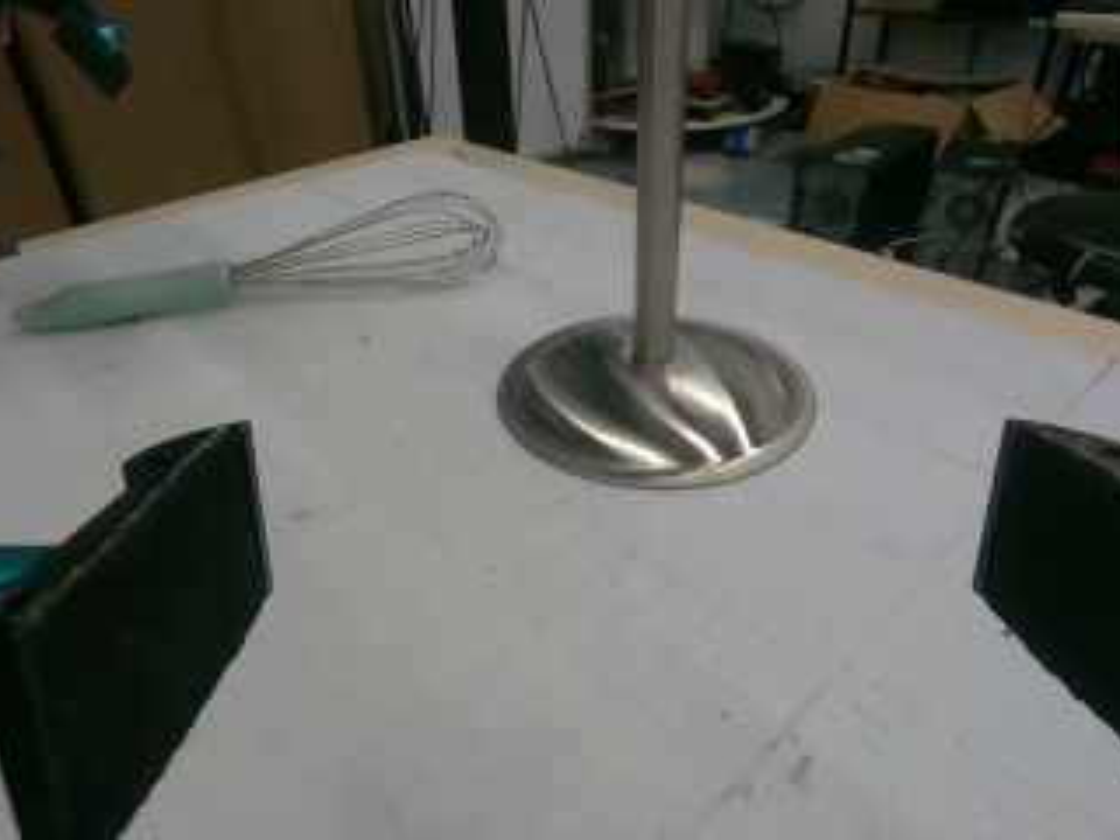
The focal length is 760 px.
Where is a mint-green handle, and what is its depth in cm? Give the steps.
Location: (180, 288)
Edge pixels: (15, 317), (229, 282)
Apparent size = √((229 - 15)² + (317 - 282)²) = 217 px
Actual size ≈ 12.6 cm
Distance = focal length · actual size / apparent size = 760 · 12.6 / 217 = 44.1 cm
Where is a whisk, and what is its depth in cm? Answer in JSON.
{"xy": [418, 243], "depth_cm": 53.8}
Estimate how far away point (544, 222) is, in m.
0.560
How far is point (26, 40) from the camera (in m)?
1.568
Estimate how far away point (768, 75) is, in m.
3.195
